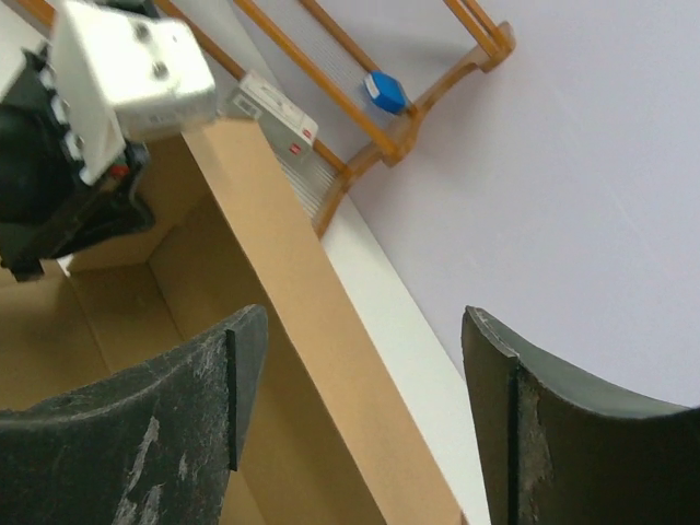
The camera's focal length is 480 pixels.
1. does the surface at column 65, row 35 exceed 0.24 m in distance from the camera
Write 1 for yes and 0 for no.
0
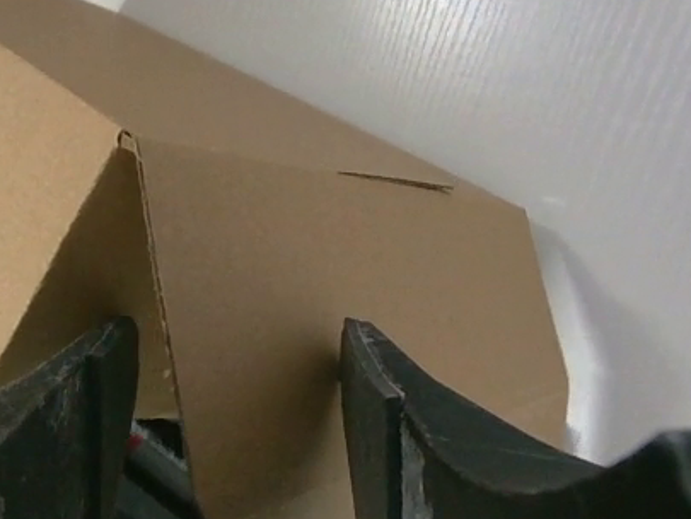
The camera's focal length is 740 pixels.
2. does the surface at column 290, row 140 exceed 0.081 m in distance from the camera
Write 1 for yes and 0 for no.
1
